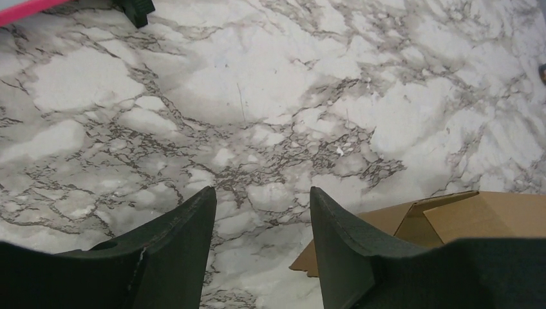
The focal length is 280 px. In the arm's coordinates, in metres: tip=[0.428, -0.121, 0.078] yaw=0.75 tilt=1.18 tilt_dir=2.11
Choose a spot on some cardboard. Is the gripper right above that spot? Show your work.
Cardboard: at (431, 221)
Going straight down, the gripper lands at: (226, 203)
Gap right in the picture ≈ 0.117 m
Gap up in the picture ≈ -0.014 m
Picture right, in the arm's axes = (cos(yaw), sin(yaw)) = (cos(0.75), sin(0.75)) = (0.732, 0.682)
Picture up, in the arm's axes = (-sin(yaw), cos(yaw)) = (-0.682, 0.732)
Move = gap right × picture right + gap up × picture up = 0.117 × (0.732, 0.682) + (-0.014) × (-0.682, 0.732) = (0.095, 0.070) m
Target = tip + move = (0.428, -0.121) + (0.095, 0.070) = (0.523, -0.051) m
Length of the move = √(0.095² + 0.070²) = 0.118 m
Lined up (within 0.02 m)? 0.118 ≥ 0.02, so no
